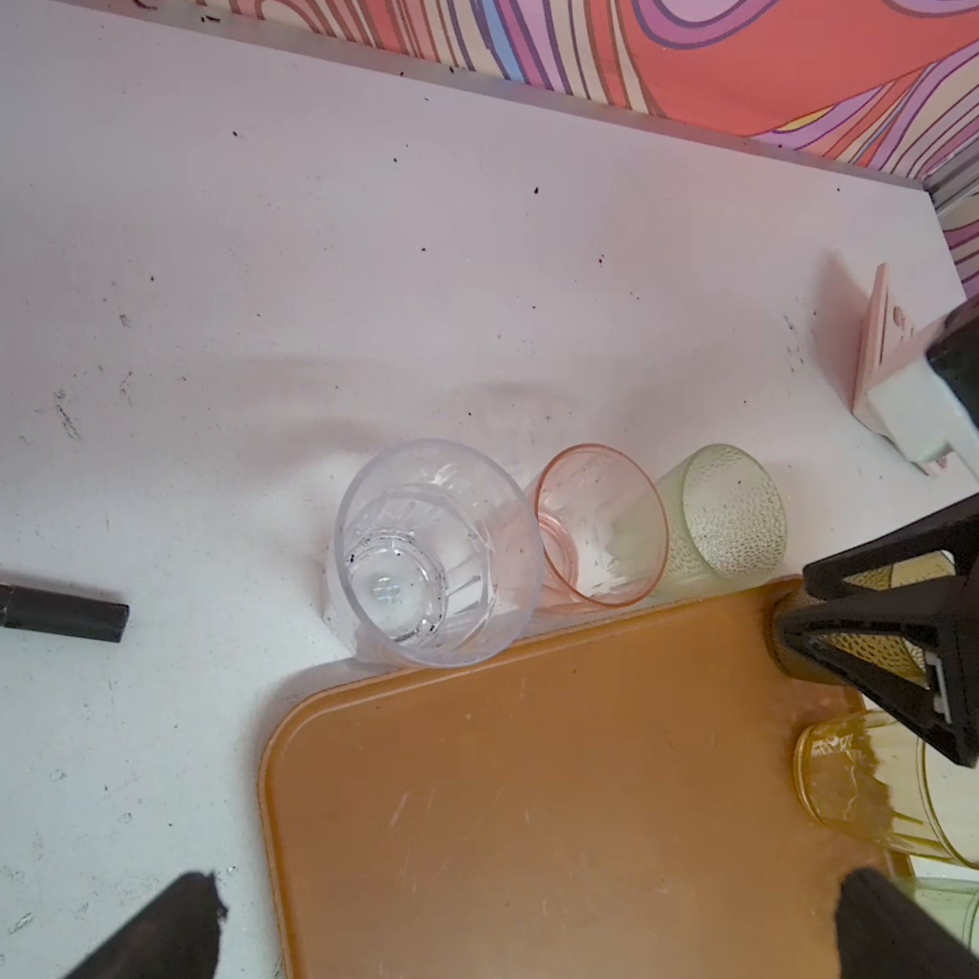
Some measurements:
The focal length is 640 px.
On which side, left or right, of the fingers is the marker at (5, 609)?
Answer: Left
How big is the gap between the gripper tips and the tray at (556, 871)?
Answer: 249 mm
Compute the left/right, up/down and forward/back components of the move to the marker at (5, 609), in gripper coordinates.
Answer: Left by 192 mm, down by 37 mm and forward by 144 mm
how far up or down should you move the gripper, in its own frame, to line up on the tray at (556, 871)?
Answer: Down by 191 mm
